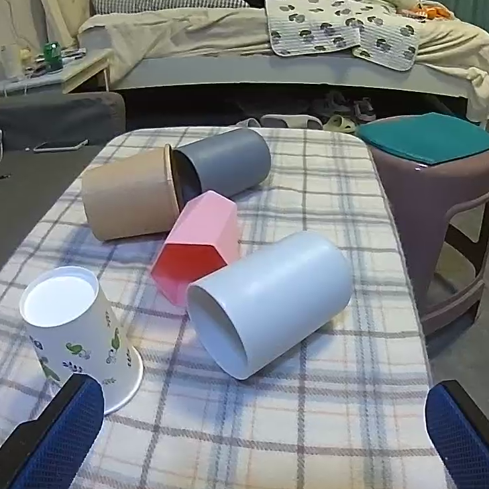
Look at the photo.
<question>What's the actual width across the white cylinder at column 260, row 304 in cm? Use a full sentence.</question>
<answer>The span of the white cylinder at column 260, row 304 from edge to edge is 6.6 cm.</answer>
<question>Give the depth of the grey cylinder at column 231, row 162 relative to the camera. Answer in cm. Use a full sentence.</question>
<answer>The grey cylinder at column 231, row 162 appears at a camera distance of 42.0 cm.</answer>
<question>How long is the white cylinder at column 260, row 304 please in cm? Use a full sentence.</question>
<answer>Measured along its longest side, the white cylinder at column 260, row 304 is about 11.8 cm.</answer>
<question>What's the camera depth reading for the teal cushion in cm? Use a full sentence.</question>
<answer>The range from the camera to the teal cushion is 71.7 cm.</answer>
